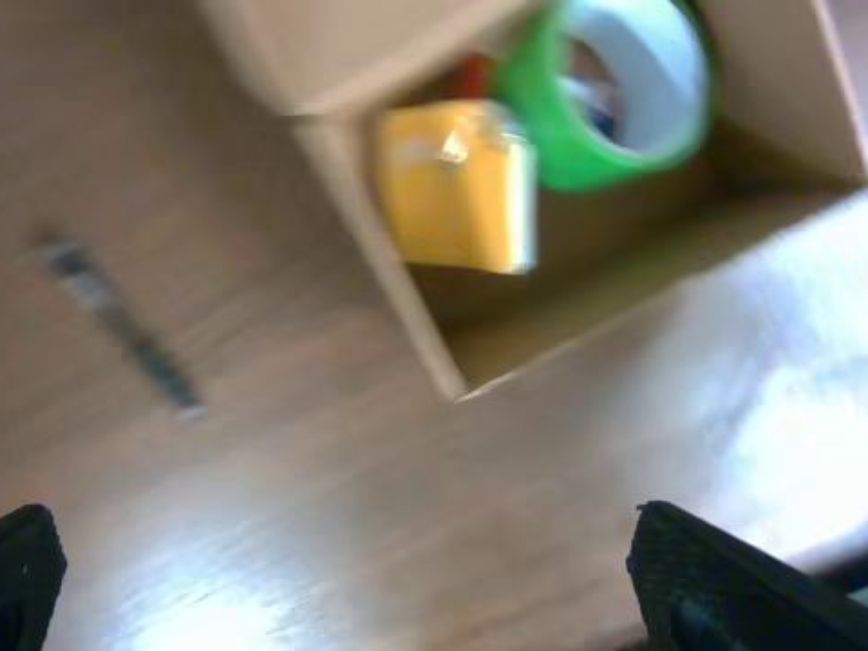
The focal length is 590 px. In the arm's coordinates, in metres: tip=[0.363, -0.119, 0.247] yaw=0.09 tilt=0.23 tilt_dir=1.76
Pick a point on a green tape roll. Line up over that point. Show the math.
Green tape roll: at (639, 35)
Where the gripper would land: (362, 282)
Error right in the picture ≈ 0.135 m
Error up in the picture ≈ 0.130 m
Picture right, in the arm's axes = (cos(yaw), sin(yaw)) = (cos(0.09), sin(0.09)) = (0.996, 0.090)
Picture up, in the arm's axes = (-sin(yaw), cos(yaw)) = (-0.090, 0.996)
Move = error right * picture right + error up * picture up = 0.135 * (0.996, 0.090) + 0.130 * (-0.090, 0.996) = (0.123, 0.142) m
Goal = tip + move = (0.363, -0.119) + (0.123, 0.142) = (0.486, 0.023) m
Length of the move = sqrt(0.123^2 + 0.142^2) = 0.188 m
Already lined up (within 0.02 m)? 0.188 >= 0.02, so no
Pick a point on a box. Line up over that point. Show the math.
Box: at (339, 60)
Where the gripper would land: (362, 282)
Error right in the picture ≈ -0.010 m
Error up in the picture ≈ 0.104 m
Picture right, in the arm's axes = (cos(yaw), sin(yaw)) = (cos(0.09), sin(0.09)) = (0.996, 0.090)
Picture up, in the arm's axes = (-sin(yaw), cos(yaw)) = (-0.090, 0.996)
Move = error right * picture right + error up * picture up = -0.010 * (0.996, 0.090) + 0.104 * (-0.090, 0.996) = (-0.019, 0.103) m
Goal = tip + move = (0.363, -0.119) + (-0.019, 0.103) = (0.344, -0.016) m
Length of the move = sqrt((-0.019)^2 + 0.103^2) = 0.105 m
Already lined up (within 0.02 m)? 0.105 >= 0.02, so no
